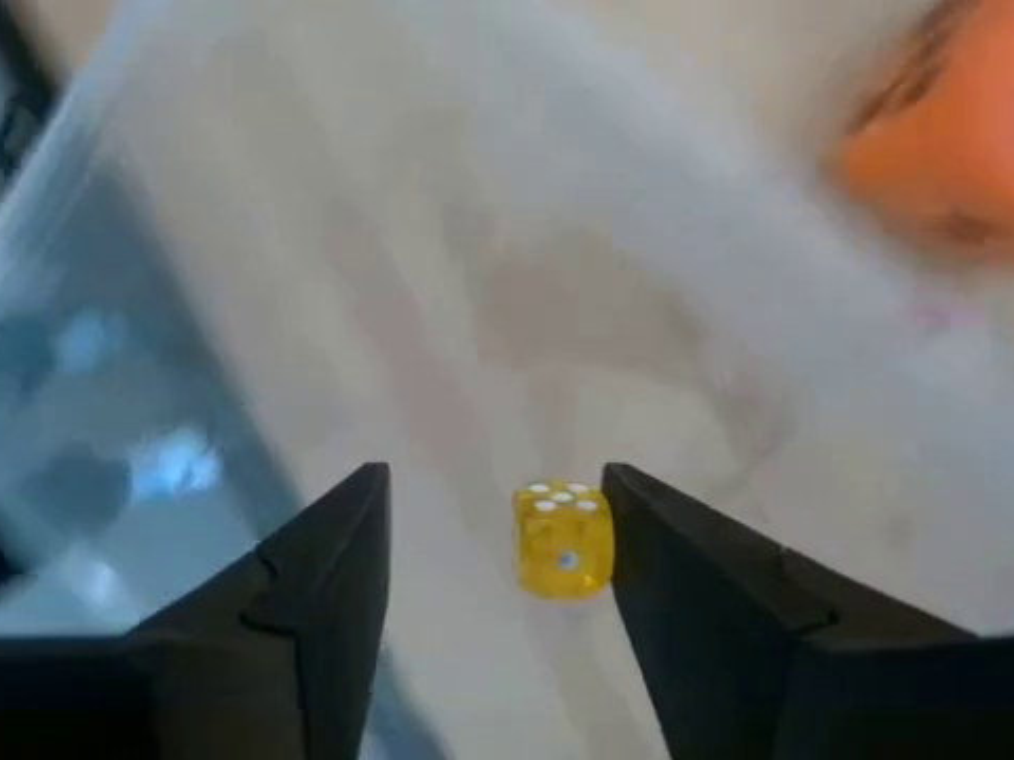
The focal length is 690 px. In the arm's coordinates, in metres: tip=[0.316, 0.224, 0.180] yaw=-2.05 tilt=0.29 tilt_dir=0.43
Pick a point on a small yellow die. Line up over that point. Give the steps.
Small yellow die: at (565, 541)
Where the gripper would land: (507, 494)
Offset right in the picture ≈ 0.009 m
Offset up in the picture ≈ -0.003 m
Picture right, in the arm's axes = (cos(yaw), sin(yaw)) = (cos(-2.05), sin(-2.05)) = (-0.461, -0.887)
Picture up, in the arm's axes = (-sin(yaw), cos(yaw)) = (0.887, -0.461)
Move = offset right · picture right + offset up · picture up = 0.009 · (-0.461, -0.887) + (-0.003) · (0.887, -0.461) = (-0.007, -0.007) m
Target = tip + move = (0.316, 0.224) + (-0.007, -0.007) = (0.309, 0.217) m
Length of the move = √((-0.007)² + (-0.007)²) = 0.010 m
Lined up before moving (within 0.02 m)? 0.010 < 0.02, so yes
